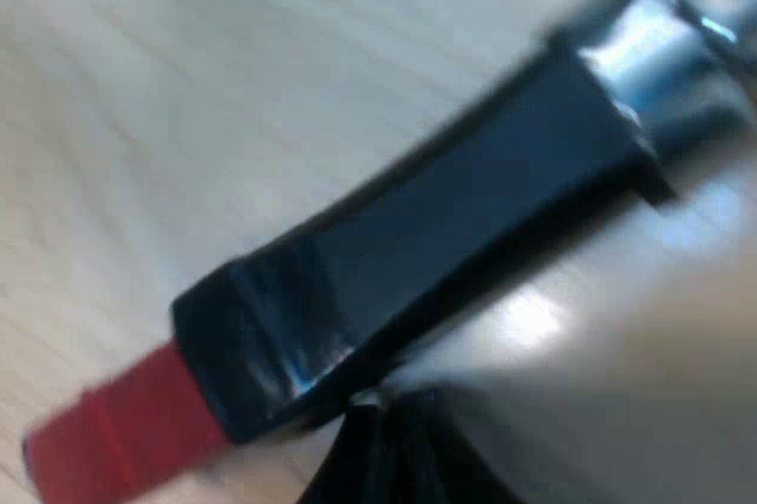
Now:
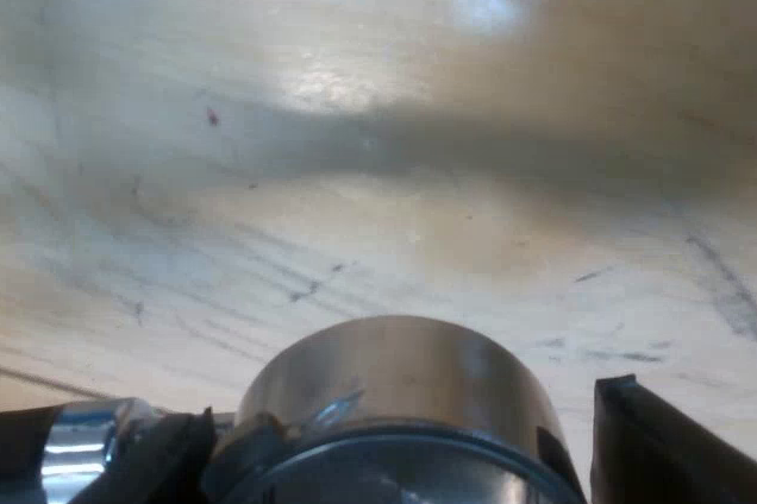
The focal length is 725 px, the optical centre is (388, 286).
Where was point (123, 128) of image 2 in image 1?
[257, 150]
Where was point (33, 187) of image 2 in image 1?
[90, 220]
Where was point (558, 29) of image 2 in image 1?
out of view
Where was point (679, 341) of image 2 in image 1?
out of view
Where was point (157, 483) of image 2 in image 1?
on the gripper
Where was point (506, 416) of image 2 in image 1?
on the gripper
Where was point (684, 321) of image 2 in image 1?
out of view
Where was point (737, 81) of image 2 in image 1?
out of view
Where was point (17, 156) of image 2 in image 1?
[83, 164]
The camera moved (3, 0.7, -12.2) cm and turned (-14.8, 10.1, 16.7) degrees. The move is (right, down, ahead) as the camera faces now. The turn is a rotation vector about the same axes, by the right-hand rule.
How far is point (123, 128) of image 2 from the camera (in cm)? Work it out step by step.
In image 1: (257, 150)
Lens distortion: small
Corrected for the turn = (257, 150) rotated by (14.8, -10.1, -16.7) degrees = (34, 2)
Disparity in y = 2 - 128 = -126 px
Pixels from centre = 2 - 286 = -284 px
Depth = (focal length * move down - pixels from centre * move ahead) / disparity = (725 * 0.7 - (-284) * (-12.2)) / (-126) = (507.5 - 3464.8) / (-126) = -2957.3 / (-126) = 23.5 cm
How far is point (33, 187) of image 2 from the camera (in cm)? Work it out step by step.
In image 1: (90, 220)
Lens distortion: small
Corrected for the turn = (90, 220) rotated by (14.8, -10.1, -16.7) degrees = (-127, 133)
Disparity in x = -127 - 33 = -160 px
Pixels from centre = -127 - 388 = -515 px
Depth = (focal length * move right - pixels from centre * move ahead) / disparity = (725 * 3 - (-515) * (-12.2)) / (-160) = (2175 - 6283) / (-160) = -4108 / (-160) = 25.7 cm
